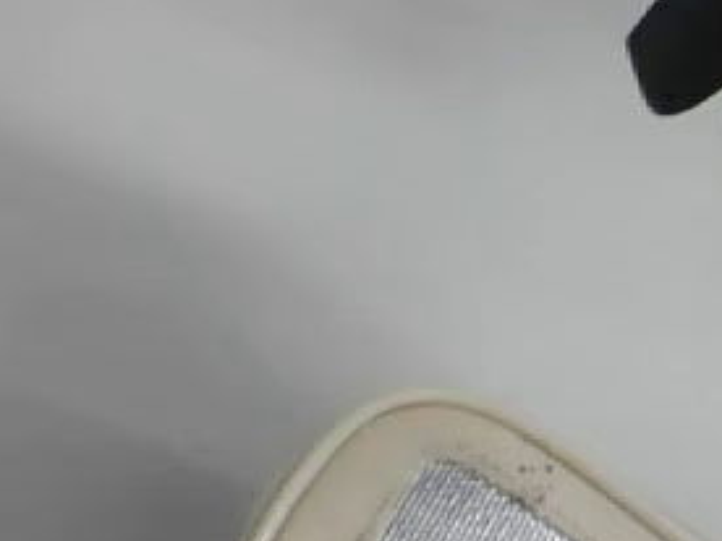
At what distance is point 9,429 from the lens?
32.3 centimetres

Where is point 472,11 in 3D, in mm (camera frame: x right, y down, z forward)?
(37, -86, 432)

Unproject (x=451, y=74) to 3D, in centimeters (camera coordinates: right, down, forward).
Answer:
(2.9, -6.3, 41.6)

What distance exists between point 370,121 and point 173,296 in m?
0.09

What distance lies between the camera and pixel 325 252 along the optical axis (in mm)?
373

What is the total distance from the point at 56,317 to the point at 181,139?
6.9 centimetres

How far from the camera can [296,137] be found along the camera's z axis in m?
0.39

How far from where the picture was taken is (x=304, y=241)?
1.223ft

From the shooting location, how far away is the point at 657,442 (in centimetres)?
36.7

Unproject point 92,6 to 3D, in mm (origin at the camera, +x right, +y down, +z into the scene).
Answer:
(-81, -80, 391)

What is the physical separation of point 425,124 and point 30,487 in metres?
0.17

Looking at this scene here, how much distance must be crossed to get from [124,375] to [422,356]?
8.4 centimetres

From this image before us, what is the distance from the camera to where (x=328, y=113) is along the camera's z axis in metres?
0.40

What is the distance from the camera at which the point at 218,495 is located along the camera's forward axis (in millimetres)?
329

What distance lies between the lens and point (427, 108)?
16.03 inches

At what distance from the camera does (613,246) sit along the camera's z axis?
0.40 m

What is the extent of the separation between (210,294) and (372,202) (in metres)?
0.06

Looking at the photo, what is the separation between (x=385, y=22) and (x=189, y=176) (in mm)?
92
